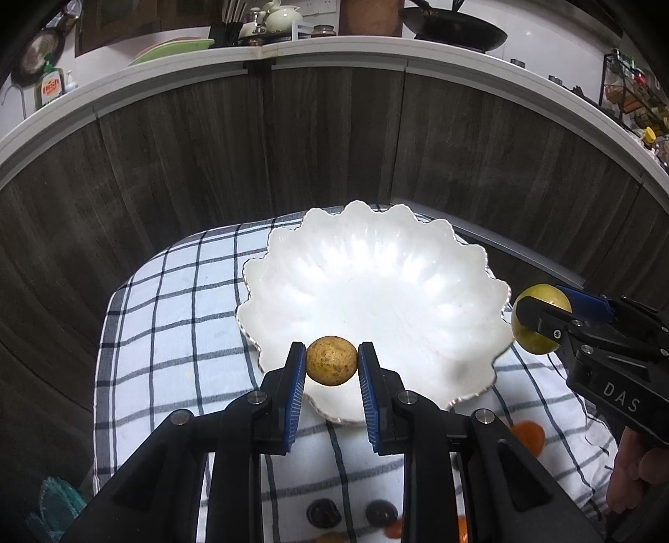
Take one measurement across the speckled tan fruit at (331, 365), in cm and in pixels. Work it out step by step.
Real size ≈ 2.4 cm
Edges: (331, 336), (331, 386)
Apparent size = 386 - 336 = 50 px
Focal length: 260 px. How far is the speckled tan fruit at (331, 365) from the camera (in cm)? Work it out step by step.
Distance = focal length * real size / apparent size = 260 * 2.4 / 50 = 12.5 cm
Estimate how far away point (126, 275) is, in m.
0.421
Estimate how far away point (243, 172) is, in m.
0.634
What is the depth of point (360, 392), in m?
0.223
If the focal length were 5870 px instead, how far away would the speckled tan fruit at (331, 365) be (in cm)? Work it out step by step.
Distance = focal length * real size / apparent size = 5870 * 2.4 / 50 = 281.8 cm
